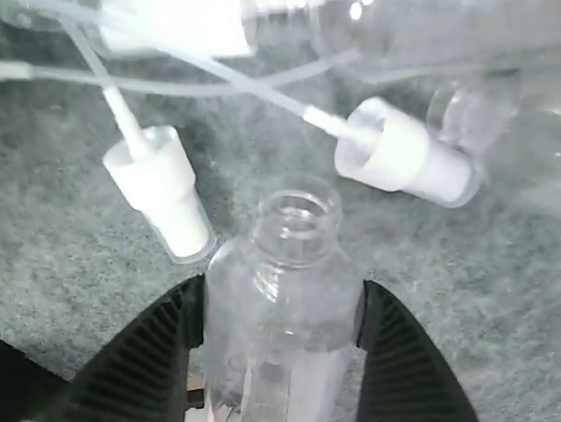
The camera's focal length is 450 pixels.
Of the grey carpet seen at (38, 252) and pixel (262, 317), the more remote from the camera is the grey carpet seen at (38, 252).
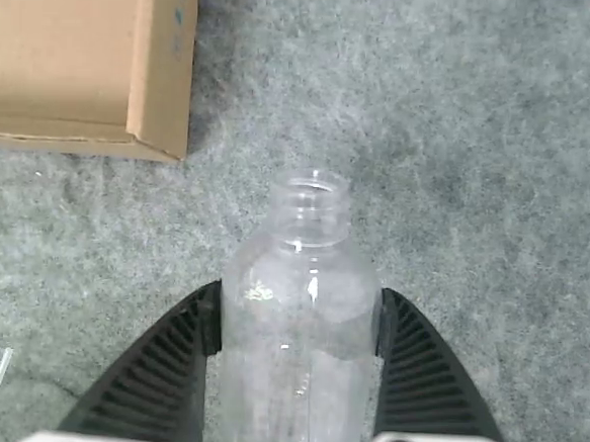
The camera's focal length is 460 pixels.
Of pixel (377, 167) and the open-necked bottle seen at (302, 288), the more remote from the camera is pixel (377, 167).
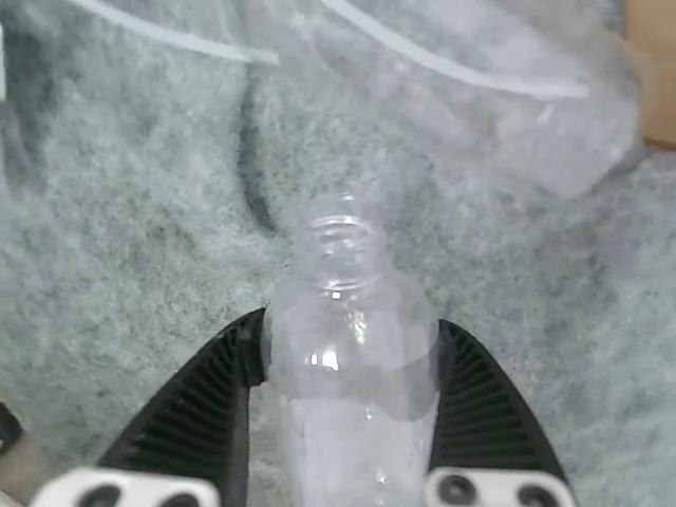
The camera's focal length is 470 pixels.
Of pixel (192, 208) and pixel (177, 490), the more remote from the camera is pixel (192, 208).
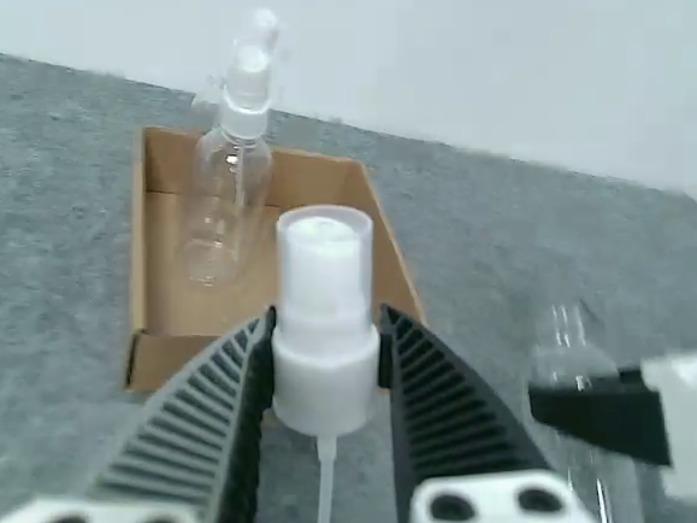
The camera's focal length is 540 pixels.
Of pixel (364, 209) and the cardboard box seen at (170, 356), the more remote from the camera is pixel (364, 209).
